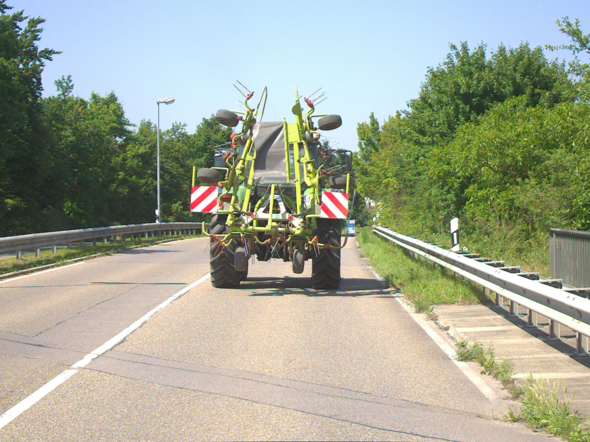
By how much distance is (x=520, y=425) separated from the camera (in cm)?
865

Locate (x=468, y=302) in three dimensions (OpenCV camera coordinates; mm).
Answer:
(2440, 1148, 17753)

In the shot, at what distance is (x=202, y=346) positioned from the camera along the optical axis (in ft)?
44.3

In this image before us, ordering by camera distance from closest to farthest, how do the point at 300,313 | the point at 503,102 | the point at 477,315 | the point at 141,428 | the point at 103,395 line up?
the point at 141,428 < the point at 103,395 < the point at 477,315 < the point at 300,313 < the point at 503,102

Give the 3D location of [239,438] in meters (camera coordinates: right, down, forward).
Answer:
(-0.36, 1.40, 8.16)

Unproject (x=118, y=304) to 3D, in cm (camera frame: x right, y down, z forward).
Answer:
(-261, 122, 1872)

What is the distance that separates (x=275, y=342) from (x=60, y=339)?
2.36 meters

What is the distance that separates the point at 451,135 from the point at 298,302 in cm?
2217

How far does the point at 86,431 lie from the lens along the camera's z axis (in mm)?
8387

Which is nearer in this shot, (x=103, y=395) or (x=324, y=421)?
(x=324, y=421)

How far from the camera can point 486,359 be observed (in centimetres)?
1175

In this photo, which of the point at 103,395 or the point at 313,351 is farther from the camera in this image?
the point at 313,351

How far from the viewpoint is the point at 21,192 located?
51131 millimetres

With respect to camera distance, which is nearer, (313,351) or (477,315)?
(313,351)

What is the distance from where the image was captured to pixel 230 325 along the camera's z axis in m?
15.8

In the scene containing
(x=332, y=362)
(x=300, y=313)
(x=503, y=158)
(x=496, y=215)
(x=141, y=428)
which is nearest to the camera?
(x=141, y=428)

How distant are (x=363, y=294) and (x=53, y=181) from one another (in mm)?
34188

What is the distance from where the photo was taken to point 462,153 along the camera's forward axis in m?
33.4

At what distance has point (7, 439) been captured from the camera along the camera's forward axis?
26.4 ft

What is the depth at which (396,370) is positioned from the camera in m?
11.7

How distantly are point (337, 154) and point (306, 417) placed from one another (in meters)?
14.9

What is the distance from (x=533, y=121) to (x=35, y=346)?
26.3 meters

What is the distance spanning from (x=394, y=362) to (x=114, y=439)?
4.65 metres
